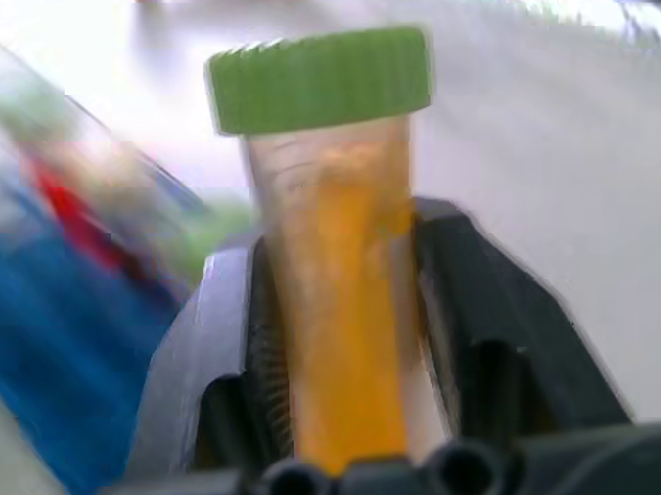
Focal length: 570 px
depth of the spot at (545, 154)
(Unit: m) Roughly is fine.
0.37

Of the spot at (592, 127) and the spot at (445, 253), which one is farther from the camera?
spot at (592, 127)

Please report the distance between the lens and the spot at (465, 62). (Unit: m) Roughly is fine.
0.45

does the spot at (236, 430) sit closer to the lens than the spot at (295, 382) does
Yes

